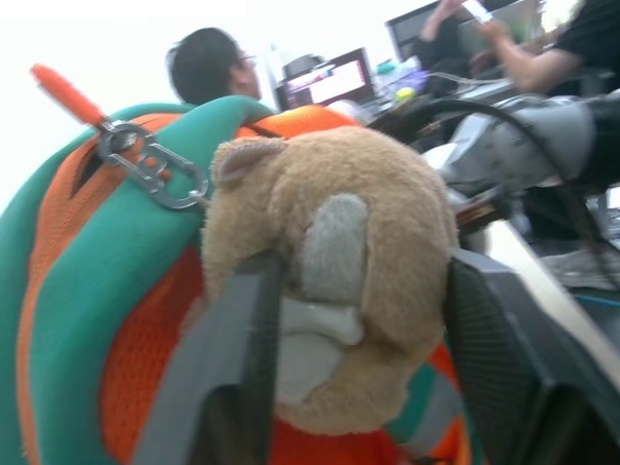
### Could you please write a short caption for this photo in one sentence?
A gripper reaches around a brown plush toy beside a teal and orange bag, with people and computers in the background.

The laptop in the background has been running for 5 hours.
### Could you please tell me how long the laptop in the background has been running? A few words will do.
5 hours

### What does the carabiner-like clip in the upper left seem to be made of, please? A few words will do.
Silver-coloured metal

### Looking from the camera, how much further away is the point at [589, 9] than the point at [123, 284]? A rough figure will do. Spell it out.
ninety centimetres

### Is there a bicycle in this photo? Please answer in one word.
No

